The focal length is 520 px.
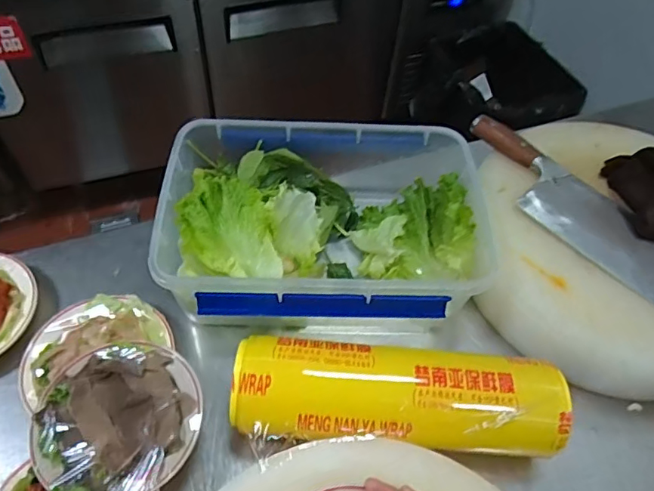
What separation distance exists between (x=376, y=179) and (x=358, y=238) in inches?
4.21

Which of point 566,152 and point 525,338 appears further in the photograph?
point 566,152

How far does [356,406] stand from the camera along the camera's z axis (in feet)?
1.559

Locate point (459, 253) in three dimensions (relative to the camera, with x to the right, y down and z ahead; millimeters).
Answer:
(143, 9, 559)

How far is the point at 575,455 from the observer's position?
52.8 centimetres

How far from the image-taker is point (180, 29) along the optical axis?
1.492 metres

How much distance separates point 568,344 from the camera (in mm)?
515

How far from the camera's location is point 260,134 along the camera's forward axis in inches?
24.62

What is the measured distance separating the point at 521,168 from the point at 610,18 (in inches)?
31.87

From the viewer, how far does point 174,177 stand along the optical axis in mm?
586

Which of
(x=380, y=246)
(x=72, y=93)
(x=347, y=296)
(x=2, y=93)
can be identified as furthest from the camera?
(x=72, y=93)

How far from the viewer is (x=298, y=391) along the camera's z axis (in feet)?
1.556

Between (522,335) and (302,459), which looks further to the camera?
(522,335)

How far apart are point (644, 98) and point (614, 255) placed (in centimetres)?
79.3

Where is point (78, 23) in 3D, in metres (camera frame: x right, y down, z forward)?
(-0.536, -0.478, 1.119)

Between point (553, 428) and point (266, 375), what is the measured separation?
0.263 meters

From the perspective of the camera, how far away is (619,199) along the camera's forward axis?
598mm

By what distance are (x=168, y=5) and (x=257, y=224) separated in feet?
3.738

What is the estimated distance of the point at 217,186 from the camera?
588 millimetres

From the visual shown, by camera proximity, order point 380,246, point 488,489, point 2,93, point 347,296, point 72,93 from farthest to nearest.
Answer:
1. point 72,93
2. point 2,93
3. point 380,246
4. point 347,296
5. point 488,489

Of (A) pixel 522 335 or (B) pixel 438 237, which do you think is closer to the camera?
(A) pixel 522 335

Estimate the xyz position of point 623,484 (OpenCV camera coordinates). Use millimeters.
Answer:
(295, 238, 517)

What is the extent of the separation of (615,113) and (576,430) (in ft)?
3.226
